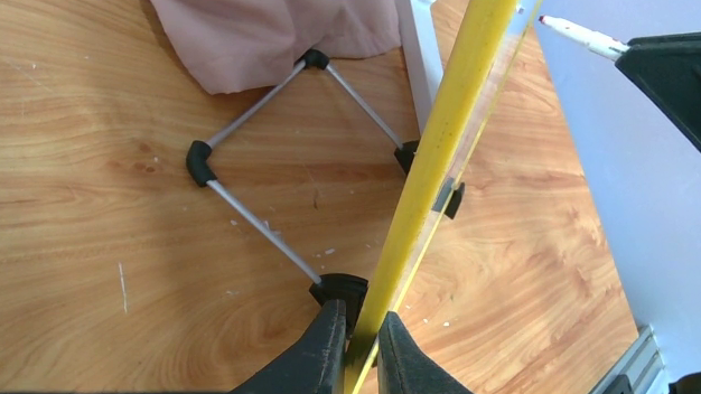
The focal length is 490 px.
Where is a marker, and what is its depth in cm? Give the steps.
Location: (597, 41)
Edge pixels: (540, 18), (622, 53)
Span in pixels = sqrt((622 - 540)^2 + (53 - 18)^2) = 89 px
True span ≈ 4.9 cm
Distance from the camera = focal length * true span / span in pixels = 490 * 4.9 / 89 = 27.0 cm
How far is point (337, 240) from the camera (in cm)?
32.2
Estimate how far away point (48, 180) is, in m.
0.207
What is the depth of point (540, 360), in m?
0.480
